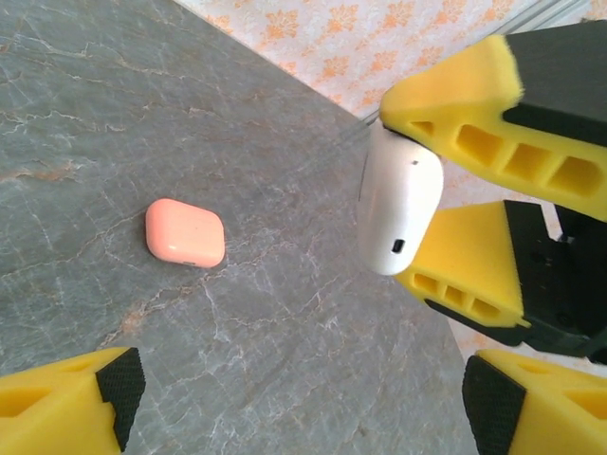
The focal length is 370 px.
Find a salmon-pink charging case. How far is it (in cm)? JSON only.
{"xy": [184, 232], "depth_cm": 25.3}
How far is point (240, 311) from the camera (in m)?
0.290
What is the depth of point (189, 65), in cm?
37.5
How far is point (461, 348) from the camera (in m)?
0.680
